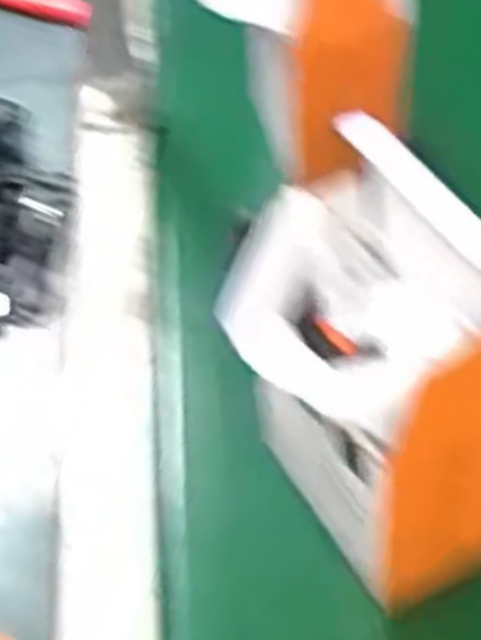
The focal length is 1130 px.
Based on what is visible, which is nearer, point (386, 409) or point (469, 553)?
point (386, 409)

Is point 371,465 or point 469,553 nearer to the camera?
point 371,465

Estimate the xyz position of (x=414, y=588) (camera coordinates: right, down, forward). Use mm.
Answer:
(71, 107, 473)

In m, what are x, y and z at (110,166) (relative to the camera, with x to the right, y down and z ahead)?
(-0.077, -0.091, 0.667)

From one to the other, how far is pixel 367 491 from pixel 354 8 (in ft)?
0.82

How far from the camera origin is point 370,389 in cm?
40.8

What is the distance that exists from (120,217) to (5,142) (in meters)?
0.10

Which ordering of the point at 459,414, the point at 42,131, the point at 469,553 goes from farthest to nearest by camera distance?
the point at 42,131
the point at 469,553
the point at 459,414

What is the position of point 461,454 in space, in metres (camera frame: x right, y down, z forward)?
(0.079, 0.047, 0.411)

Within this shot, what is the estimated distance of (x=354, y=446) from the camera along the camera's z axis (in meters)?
0.43

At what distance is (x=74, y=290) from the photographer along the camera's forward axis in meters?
0.60

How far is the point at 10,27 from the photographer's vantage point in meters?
0.77

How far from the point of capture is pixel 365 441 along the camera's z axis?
1.344ft

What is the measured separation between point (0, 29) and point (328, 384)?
1.527 feet

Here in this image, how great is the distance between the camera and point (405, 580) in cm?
46.7

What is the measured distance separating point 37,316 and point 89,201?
85 mm

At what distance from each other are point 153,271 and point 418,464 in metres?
0.24

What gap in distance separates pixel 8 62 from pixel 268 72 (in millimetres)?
199

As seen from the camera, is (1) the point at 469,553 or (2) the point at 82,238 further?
(2) the point at 82,238

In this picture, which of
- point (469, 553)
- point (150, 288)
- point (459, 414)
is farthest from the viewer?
point (150, 288)

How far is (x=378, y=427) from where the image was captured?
0.41 m

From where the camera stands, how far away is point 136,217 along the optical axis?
63.8 centimetres

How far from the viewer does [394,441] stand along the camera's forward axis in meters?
0.41
